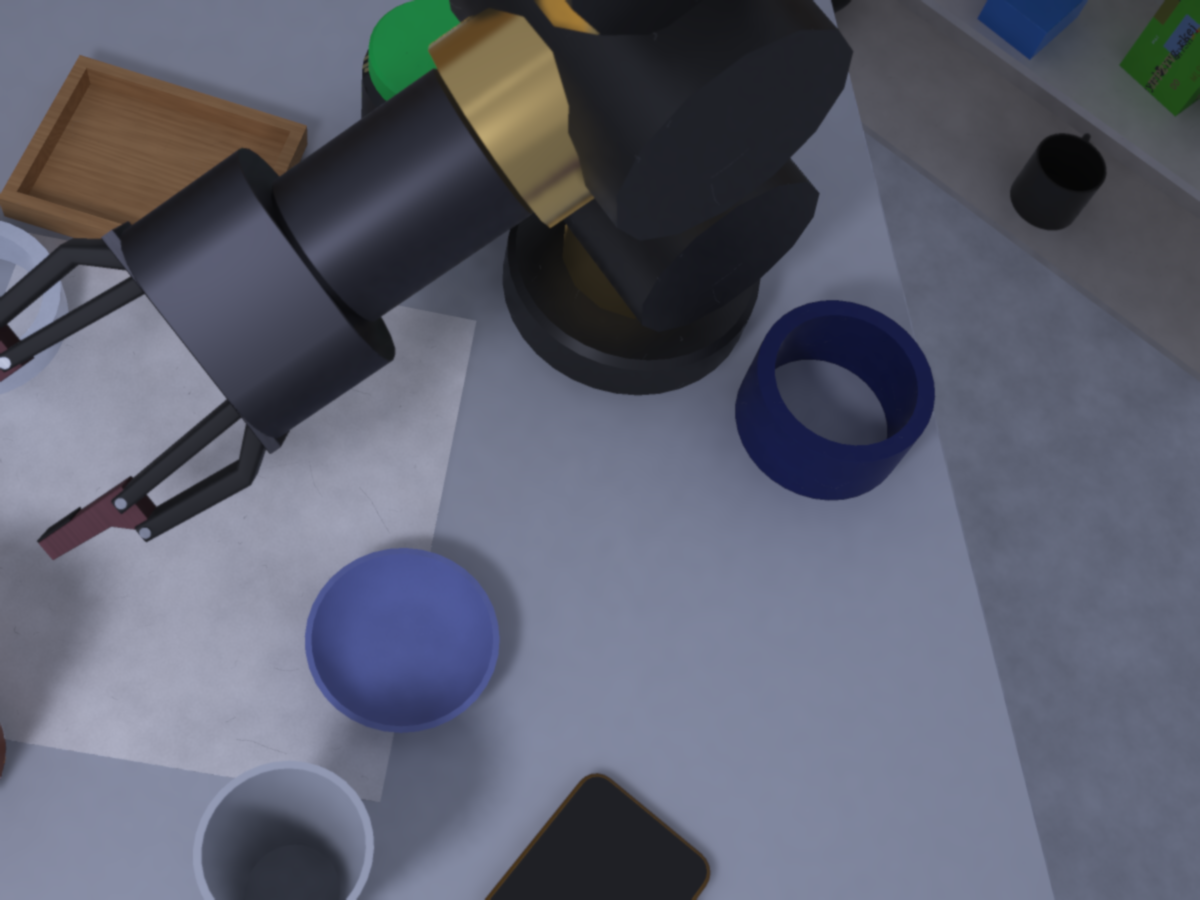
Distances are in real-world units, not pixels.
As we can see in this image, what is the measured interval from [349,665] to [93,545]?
0.447 ft

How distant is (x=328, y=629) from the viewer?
2.234ft

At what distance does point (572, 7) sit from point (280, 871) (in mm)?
399

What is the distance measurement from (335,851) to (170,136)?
404mm

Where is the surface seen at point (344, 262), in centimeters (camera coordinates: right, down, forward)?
(-9.3, -6.8, 52.8)

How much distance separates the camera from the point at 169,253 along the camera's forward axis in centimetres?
52.9

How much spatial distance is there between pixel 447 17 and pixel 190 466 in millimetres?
262

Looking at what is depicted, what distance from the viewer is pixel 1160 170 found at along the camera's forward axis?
1607 mm

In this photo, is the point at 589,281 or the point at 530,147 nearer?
the point at 530,147

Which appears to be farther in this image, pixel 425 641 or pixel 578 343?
pixel 578 343

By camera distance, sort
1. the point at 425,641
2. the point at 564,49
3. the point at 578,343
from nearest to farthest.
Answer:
the point at 564,49
the point at 425,641
the point at 578,343

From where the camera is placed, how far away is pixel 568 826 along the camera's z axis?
26.10 inches

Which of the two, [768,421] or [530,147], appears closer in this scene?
[530,147]

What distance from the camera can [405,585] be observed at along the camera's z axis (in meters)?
0.70

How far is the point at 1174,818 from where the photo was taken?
1526 mm

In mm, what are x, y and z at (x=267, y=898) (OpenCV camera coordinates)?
(-145, 195, 633)

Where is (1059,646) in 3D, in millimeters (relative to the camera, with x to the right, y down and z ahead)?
(503, 215, 1592)

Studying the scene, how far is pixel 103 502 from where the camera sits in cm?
57.6

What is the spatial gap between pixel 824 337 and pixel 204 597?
347mm

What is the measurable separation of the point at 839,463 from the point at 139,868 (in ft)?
1.24

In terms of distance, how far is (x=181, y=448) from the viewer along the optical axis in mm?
568

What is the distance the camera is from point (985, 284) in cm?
179.3

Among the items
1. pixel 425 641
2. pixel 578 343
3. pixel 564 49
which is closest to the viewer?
pixel 564 49
